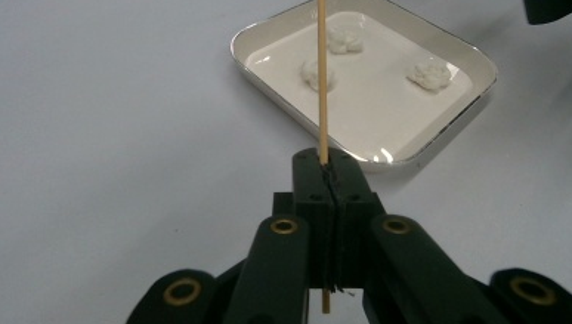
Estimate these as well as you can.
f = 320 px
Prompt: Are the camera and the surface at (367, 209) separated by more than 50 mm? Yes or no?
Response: yes

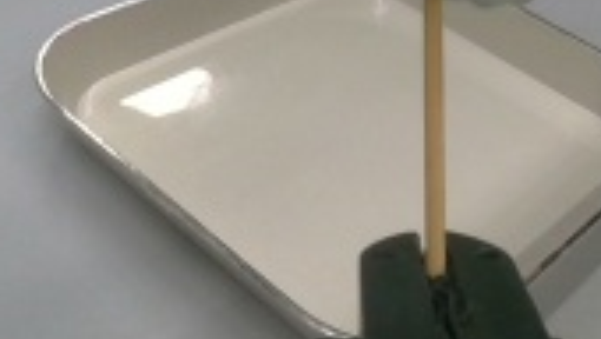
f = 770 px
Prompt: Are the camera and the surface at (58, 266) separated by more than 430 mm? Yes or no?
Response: no

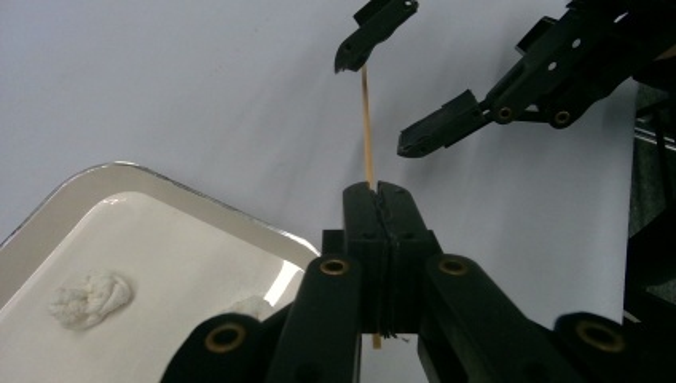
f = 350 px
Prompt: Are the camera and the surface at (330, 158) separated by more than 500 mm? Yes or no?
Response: no

